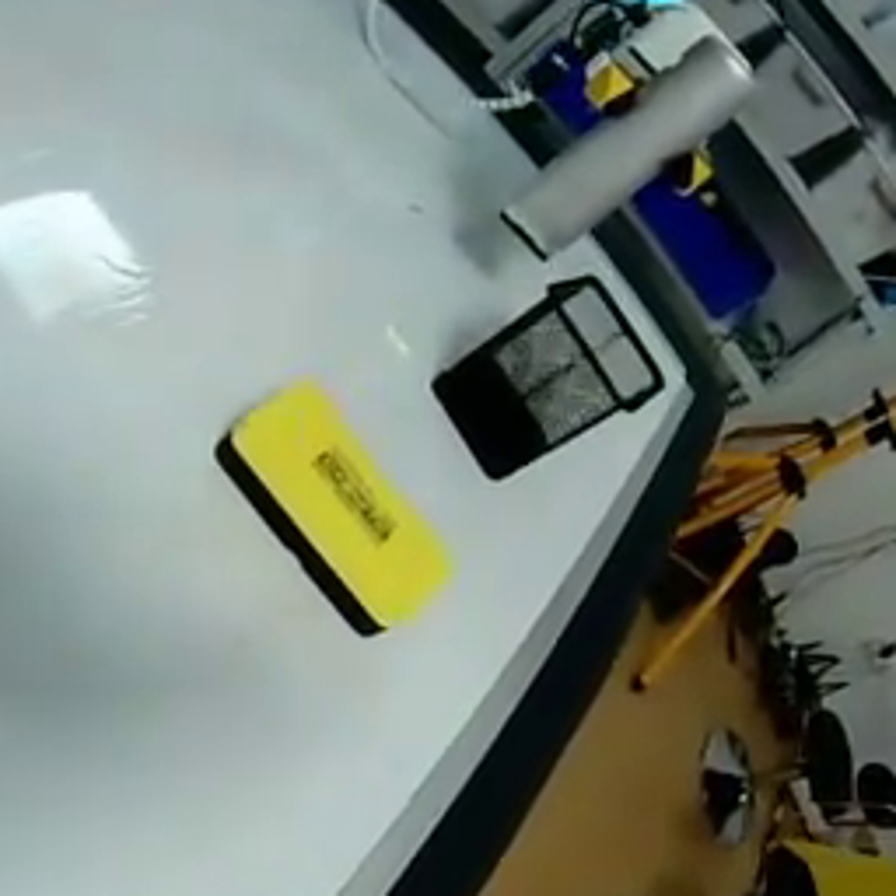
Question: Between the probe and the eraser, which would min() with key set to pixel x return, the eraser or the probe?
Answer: the eraser

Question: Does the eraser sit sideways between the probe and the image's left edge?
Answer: yes

